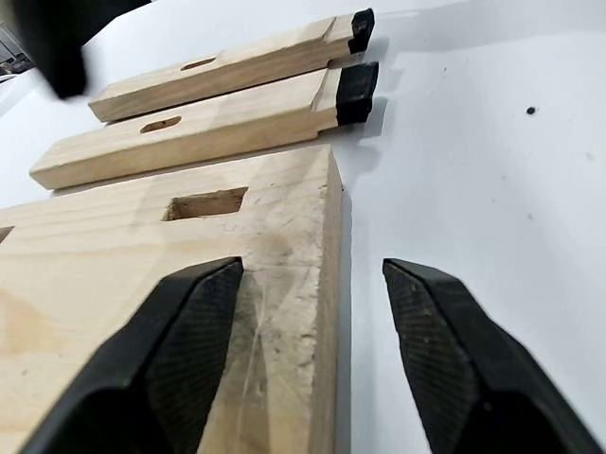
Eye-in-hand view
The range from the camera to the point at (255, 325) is 8.9 centimeters.
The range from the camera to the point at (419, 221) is 12.5 centimeters.
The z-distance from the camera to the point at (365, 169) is 15.2 centimeters.
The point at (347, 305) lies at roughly 11.6 centimeters from the camera.
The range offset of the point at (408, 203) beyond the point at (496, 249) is 2.3 centimeters.
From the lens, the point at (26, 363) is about 10.2 centimeters away.
